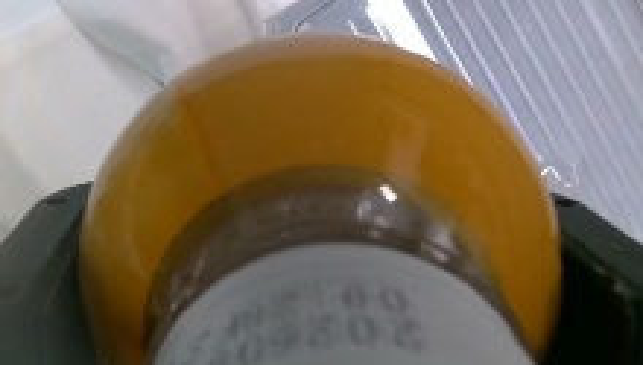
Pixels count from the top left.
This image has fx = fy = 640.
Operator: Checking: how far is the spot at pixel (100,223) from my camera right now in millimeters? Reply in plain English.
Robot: Close to 81 mm.
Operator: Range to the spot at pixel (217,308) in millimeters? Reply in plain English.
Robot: About 64 mm.
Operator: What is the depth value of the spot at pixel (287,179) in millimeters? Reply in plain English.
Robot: I'd estimate 76 mm.
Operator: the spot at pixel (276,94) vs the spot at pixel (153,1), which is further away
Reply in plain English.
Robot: The spot at pixel (153,1), I'd say.
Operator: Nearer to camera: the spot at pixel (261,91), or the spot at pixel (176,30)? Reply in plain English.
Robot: The spot at pixel (261,91).
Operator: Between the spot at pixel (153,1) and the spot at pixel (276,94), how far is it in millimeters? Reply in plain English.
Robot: Straight line: 160 mm.
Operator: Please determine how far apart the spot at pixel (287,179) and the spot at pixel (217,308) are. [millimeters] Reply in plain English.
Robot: Roughly 19 mm in a straight line.
